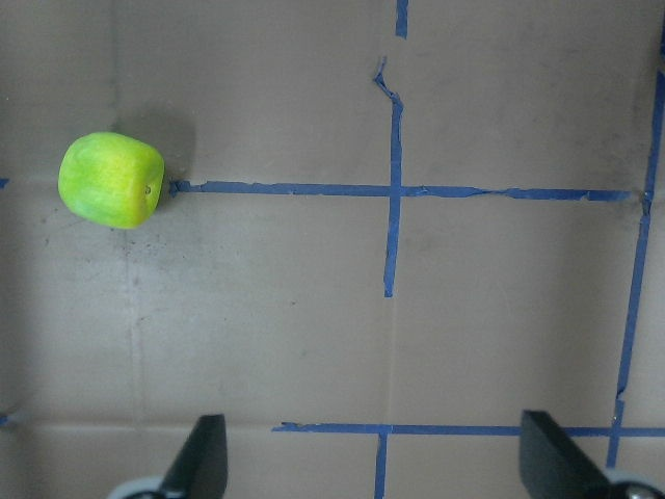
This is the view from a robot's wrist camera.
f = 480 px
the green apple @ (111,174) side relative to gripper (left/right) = left
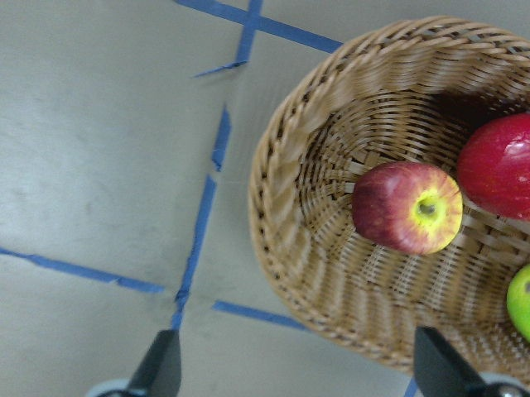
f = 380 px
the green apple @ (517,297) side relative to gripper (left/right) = right
